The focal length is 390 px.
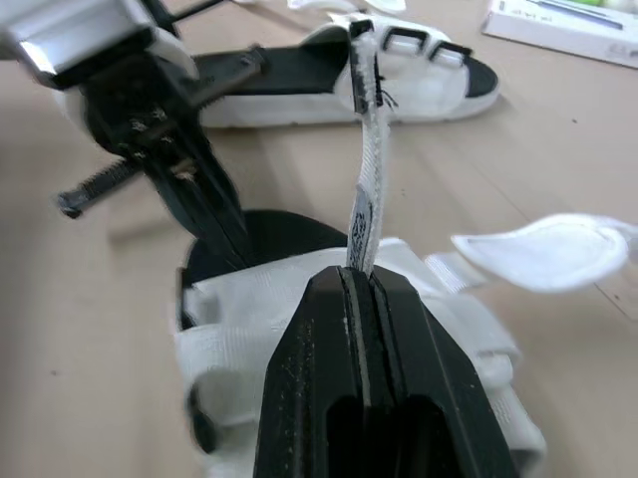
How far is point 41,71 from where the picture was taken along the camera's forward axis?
0.420ft

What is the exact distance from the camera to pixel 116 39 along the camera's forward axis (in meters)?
0.133

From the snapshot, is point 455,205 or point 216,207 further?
point 455,205

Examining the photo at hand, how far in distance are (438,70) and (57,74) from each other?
0.246 metres

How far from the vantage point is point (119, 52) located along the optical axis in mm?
139

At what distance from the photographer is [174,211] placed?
17.3 cm

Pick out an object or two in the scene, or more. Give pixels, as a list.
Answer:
- white strap (367, 189)

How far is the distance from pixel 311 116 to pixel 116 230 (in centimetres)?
15.6

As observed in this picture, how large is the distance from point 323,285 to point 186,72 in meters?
0.150

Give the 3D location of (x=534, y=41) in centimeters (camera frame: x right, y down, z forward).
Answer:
(24.6, -22.9, 44.2)

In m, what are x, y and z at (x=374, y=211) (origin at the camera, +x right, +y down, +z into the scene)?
(0.012, -0.006, 0.086)

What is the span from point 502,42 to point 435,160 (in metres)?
0.263

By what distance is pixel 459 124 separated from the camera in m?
0.321

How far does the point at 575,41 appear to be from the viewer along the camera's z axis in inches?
16.89

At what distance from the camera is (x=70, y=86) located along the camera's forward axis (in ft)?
0.452

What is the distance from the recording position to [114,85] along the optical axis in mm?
153

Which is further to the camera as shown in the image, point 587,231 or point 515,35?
point 515,35
